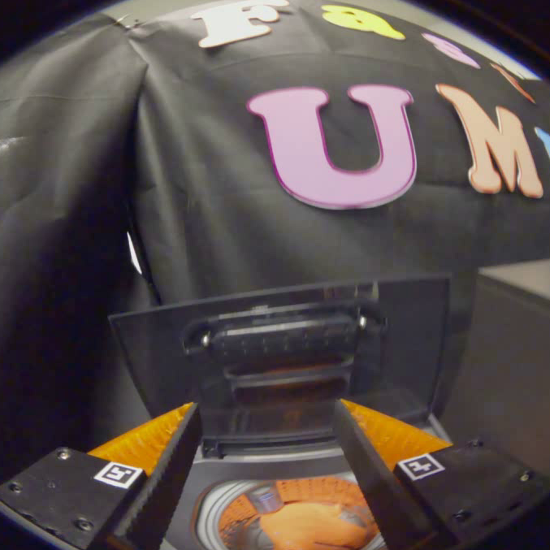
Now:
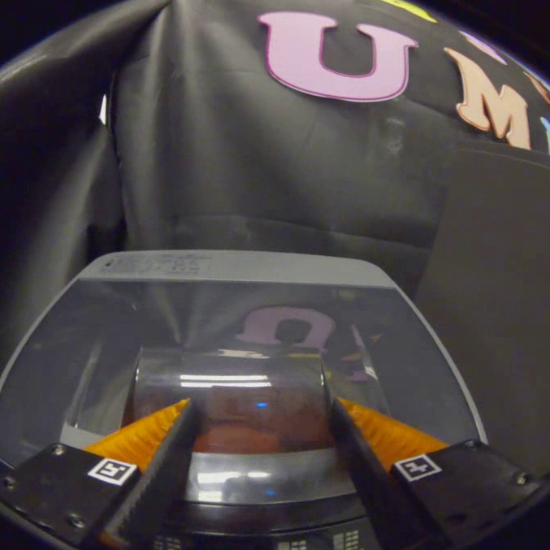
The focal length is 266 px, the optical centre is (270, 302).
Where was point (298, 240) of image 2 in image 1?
hidden
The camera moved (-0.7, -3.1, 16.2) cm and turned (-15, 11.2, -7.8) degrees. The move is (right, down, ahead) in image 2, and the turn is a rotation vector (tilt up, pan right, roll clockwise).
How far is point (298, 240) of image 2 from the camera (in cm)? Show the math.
Match in image 1: hidden, so can't triangulate
Estimated depth ≈ 35.2 cm
